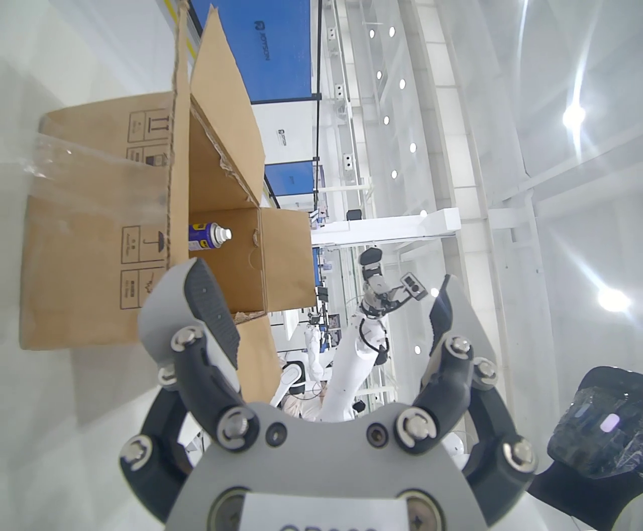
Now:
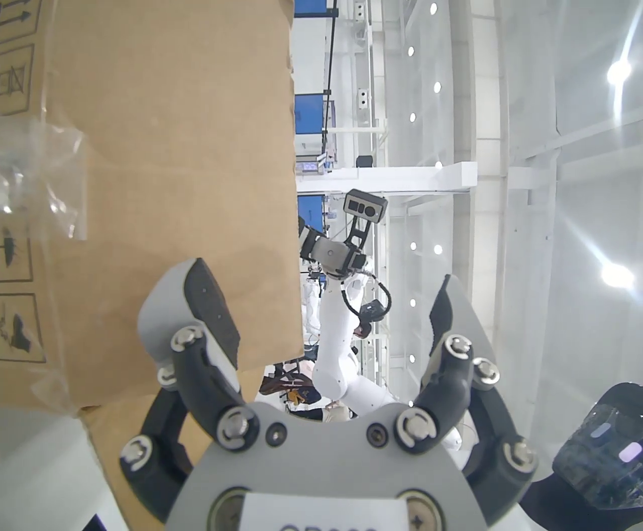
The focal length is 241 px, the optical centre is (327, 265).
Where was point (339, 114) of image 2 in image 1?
[327, 176]
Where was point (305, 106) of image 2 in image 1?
[297, 172]
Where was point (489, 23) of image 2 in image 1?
[451, 91]
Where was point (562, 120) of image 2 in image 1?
[530, 164]
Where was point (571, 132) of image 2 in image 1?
[539, 172]
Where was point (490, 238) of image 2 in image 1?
[482, 276]
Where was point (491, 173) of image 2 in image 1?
[472, 216]
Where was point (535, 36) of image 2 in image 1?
[494, 96]
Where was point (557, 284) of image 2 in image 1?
[556, 315]
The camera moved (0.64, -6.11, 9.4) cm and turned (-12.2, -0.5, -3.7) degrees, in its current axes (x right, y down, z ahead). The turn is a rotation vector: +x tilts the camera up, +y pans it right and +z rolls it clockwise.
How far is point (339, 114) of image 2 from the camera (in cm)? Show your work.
Match in image 1: (327, 176)
Lens distortion: small
With the camera's turn undone = (327, 176) rotated by (12.2, 0.5, 3.7) degrees = (337, 112)
Disparity in x = 337 - 339 = -2 px, too small to triangulate
Depth by eye ~ 558.4 cm
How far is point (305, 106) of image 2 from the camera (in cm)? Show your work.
Match in image 1: (297, 172)
Lens distortion: small
With the camera's turn undone = (297, 172) rotated by (12.2, 0.5, 3.7) degrees = (304, 105)
Disparity in x = 304 - 305 = -1 px, too small to triangulate
Depth by eye ~ 355.8 cm
